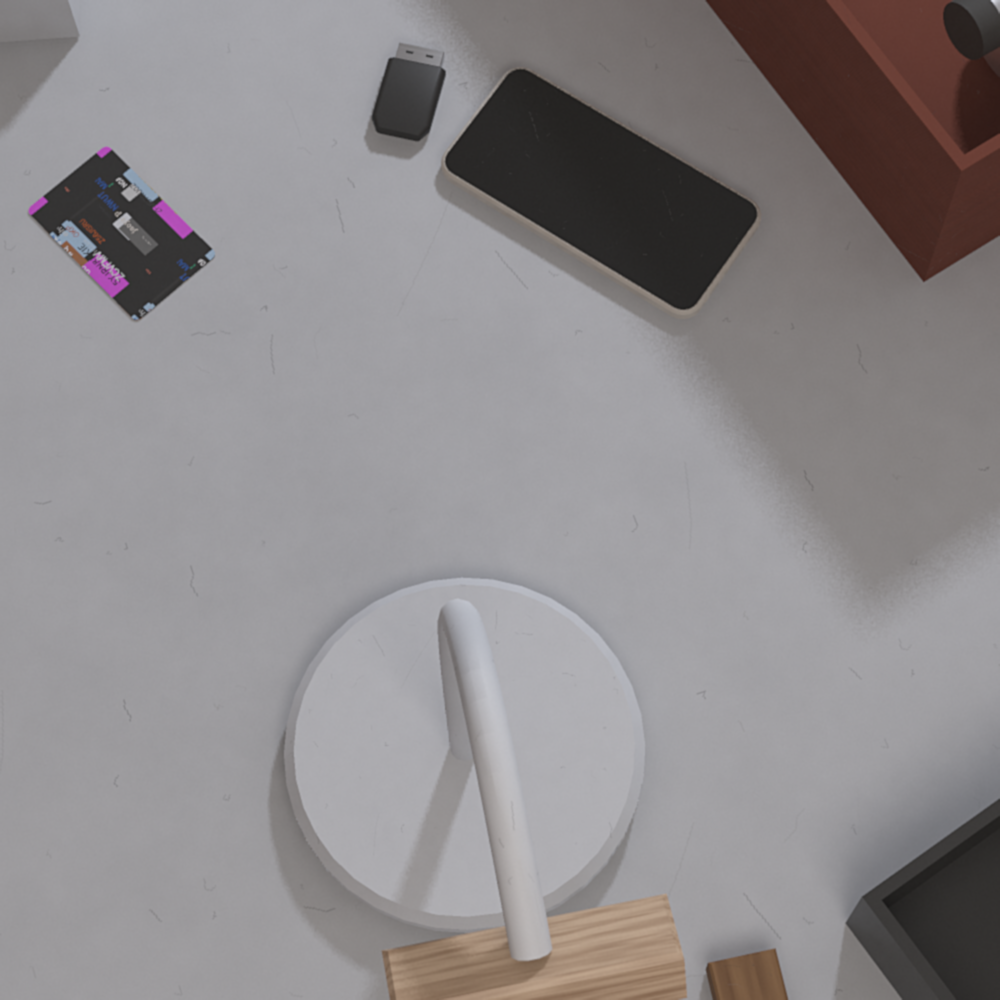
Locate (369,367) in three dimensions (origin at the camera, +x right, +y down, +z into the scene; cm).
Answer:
(-6.5, -6.6, 124.7)

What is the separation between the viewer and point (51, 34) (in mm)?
1308

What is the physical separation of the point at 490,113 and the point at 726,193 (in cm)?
12.7

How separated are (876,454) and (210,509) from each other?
1.065 ft

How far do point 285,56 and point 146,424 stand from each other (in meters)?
0.21

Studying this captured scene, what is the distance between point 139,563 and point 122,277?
0.498ft

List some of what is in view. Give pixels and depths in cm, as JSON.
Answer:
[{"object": "card", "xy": [121, 233], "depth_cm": 127.3}]

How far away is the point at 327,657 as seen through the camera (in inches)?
46.37

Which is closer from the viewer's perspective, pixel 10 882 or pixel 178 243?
pixel 10 882

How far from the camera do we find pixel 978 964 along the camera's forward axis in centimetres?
114.0

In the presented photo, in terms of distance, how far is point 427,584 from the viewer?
3.913 feet

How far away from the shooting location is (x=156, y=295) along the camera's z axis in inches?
49.66

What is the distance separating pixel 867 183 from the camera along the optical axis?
125.4 cm

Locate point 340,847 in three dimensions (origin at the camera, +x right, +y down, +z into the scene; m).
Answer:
(-0.073, 0.158, 1.147)

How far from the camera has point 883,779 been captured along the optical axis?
1173mm

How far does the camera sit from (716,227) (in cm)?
126.2

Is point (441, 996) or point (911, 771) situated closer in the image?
point (441, 996)

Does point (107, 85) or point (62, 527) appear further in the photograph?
point (107, 85)
